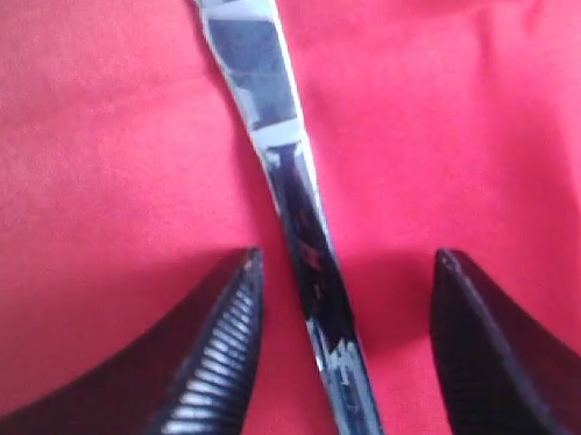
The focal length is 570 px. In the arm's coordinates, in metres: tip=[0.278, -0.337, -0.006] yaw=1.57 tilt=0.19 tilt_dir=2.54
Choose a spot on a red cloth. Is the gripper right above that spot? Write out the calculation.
Red cloth: pixel (507, 48)
Spot straight below the gripper: (350, 279)
Offset right in the image ≈ 0.033 m
Offset up in the image ≈ 0.050 m
Image right, in the arm's axes = (cos(yaw), sin(yaw)) = (cos(1.57), sin(1.57)) = (0.001, 1.000)
Image up, in the arm's axes = (-sin(yaw), cos(yaw)) = (-1.000, 0.001)
Move = offset right × image right + offset up × image up = 0.033 × (0.001, 1.000) + 0.050 × (-1.000, 0.001) = (-0.050, 0.033) m
Target = tip + move = (0.278, -0.337) + (-0.050, 0.033) = (0.228, -0.304) m
Length of the move = √((-0.050)² + 0.033²) = 0.060 m
Lined up (within 0.02 m)? 0.060 ≥ 0.02, so no
